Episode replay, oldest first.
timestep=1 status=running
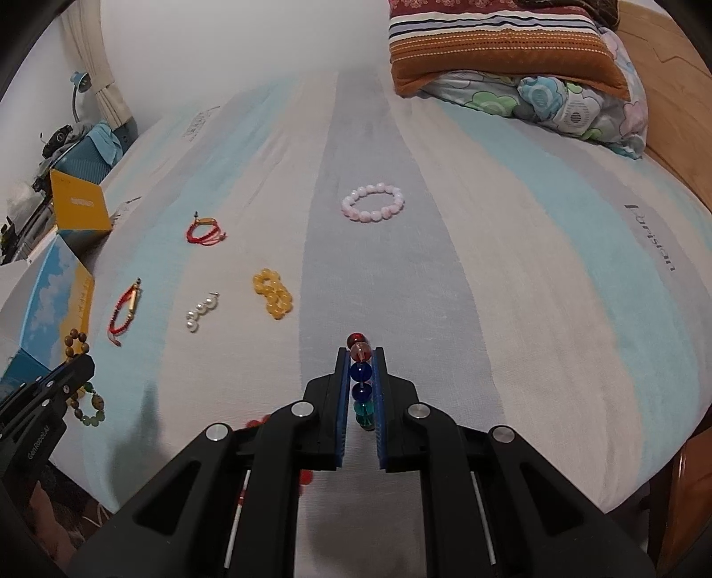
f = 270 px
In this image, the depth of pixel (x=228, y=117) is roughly 71 cm.
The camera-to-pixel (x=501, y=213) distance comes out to 29 cm.
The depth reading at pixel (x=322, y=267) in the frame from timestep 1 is 26 cm.
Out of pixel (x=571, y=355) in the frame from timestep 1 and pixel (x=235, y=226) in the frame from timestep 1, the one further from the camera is pixel (x=235, y=226) in the frame from timestep 1.
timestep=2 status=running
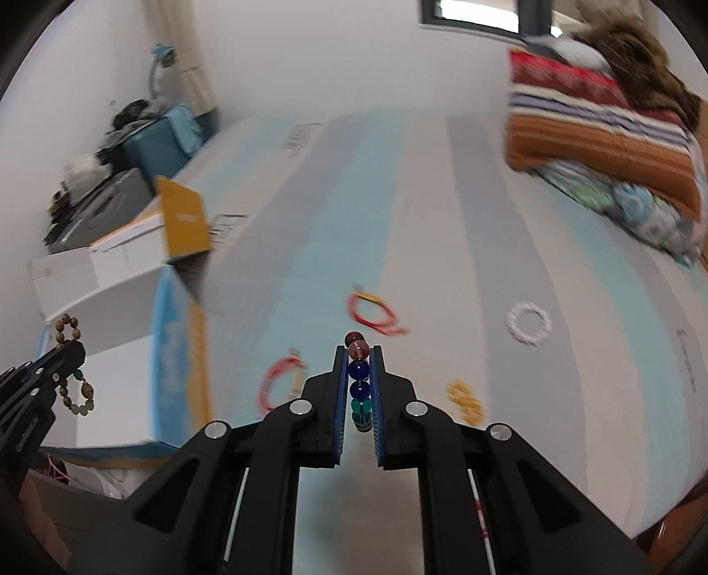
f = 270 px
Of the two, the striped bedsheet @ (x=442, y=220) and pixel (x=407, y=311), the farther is the striped bedsheet @ (x=442, y=220).
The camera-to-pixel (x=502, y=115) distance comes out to 86 cm.
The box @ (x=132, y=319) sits 32 cm from the camera.
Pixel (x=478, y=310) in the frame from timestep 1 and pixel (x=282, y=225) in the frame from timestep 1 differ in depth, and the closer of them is pixel (x=478, y=310) in the frame from timestep 1.
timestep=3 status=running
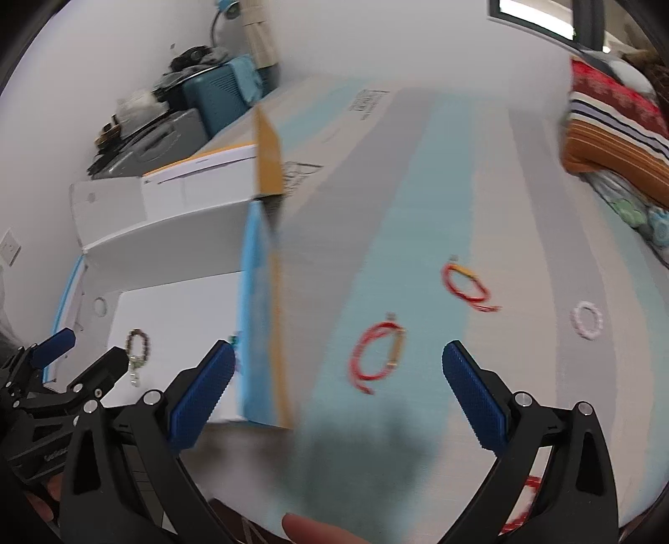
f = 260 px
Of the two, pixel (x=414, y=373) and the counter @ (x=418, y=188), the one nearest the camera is pixel (x=414, y=373).
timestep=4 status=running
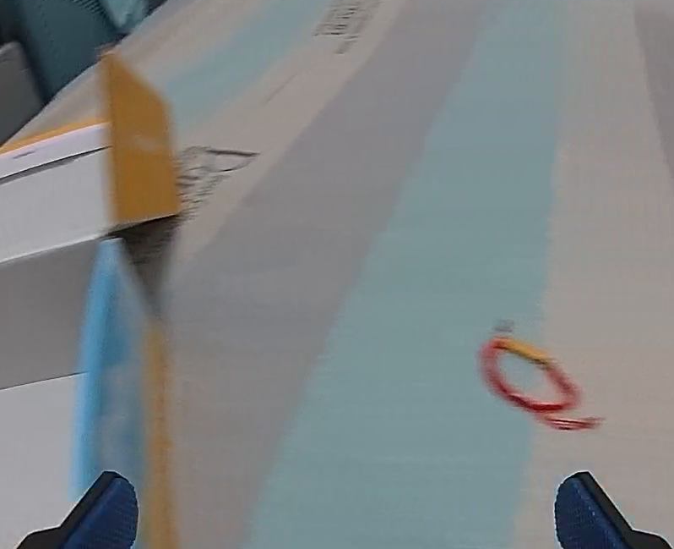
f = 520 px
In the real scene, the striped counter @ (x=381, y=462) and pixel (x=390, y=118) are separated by 45 cm, point to point.
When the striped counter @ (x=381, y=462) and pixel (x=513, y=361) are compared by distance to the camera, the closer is the striped counter @ (x=381, y=462).
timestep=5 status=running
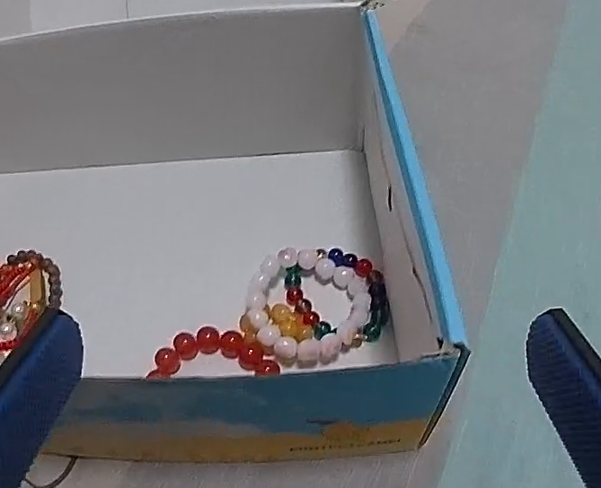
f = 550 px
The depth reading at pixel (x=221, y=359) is 30 cm.
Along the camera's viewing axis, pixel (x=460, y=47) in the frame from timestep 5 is 49 cm out.
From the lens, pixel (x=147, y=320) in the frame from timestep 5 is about 32 cm away.
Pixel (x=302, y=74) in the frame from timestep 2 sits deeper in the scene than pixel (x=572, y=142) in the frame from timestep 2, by 38 cm.
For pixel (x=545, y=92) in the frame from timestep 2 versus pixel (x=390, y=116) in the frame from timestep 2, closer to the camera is pixel (x=545, y=92) in the frame from timestep 2.
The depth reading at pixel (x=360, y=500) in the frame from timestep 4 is 28 cm.
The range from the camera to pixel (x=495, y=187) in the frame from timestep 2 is 61 cm.
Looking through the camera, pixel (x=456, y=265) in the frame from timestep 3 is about 34 cm away.
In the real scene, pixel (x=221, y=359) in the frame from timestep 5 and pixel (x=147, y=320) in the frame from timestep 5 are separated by 5 cm, point to point.
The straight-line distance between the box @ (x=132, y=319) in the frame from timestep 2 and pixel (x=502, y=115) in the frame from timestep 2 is 134 cm.
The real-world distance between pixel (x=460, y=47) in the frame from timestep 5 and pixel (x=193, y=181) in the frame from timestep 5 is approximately 29 cm.
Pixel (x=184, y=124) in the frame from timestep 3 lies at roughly 69 cm from the camera.
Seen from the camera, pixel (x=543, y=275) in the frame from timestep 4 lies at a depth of 41 cm.
